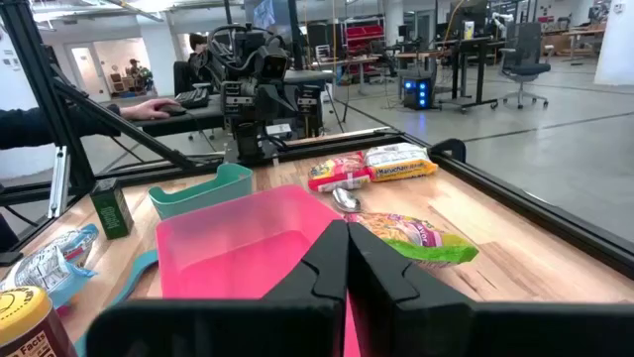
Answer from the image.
Check the distance from my fingertips to the pink tray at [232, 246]. (Unit: m) Answer: 0.358 m.
